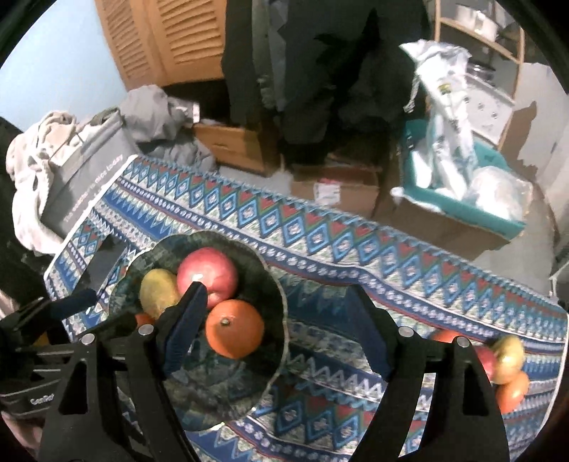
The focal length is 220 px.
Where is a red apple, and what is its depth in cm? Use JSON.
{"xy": [206, 265], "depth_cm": 22.3}
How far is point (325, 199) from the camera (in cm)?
64.2
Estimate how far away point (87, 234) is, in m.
0.35
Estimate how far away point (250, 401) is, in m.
0.18
